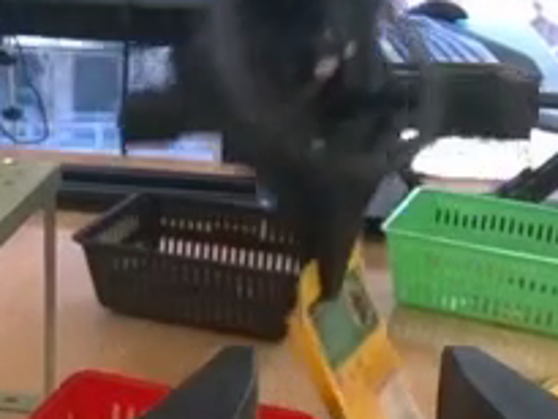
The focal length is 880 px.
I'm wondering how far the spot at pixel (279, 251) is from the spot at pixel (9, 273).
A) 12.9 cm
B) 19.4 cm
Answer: B
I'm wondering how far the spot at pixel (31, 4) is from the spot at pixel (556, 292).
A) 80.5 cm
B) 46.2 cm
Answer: A
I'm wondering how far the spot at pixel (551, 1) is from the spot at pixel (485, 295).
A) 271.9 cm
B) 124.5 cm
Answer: A
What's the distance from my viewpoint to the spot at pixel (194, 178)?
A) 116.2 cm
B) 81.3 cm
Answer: B
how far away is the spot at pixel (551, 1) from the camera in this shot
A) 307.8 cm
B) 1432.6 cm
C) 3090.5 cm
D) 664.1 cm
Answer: A
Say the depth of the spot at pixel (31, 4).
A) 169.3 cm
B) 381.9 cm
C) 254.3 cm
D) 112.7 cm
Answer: D
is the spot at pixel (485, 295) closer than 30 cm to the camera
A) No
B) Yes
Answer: A
